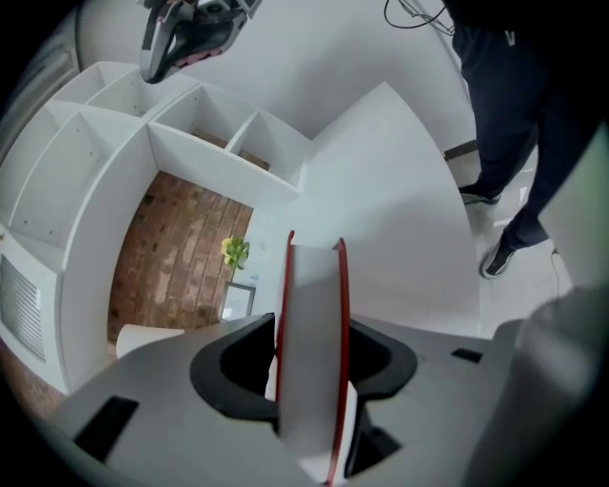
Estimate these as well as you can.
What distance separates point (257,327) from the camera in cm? About 7.7 centimeters
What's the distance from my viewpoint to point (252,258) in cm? About 52.6 centimeters
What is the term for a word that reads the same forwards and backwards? A palindrome
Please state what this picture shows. A wide-angle view from a gripper shows a red-covered book held between dark jaws, with white shelving and a person's legs in the background.
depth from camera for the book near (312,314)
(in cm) About 8.2 centimeters
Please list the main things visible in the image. Book, gripper, white shelves, plant, frame, person's legs
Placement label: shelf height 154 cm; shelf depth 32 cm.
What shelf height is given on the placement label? 154 cm
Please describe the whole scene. A gripper with dark jaws holds a book with red covers in the foreground. Behind it are white shelves with a brick-patterned surface, a small yellow-green plant and a framed item. A person in dark trousers and dark shoes stands on the right, and another mechanical device is visible near the top.
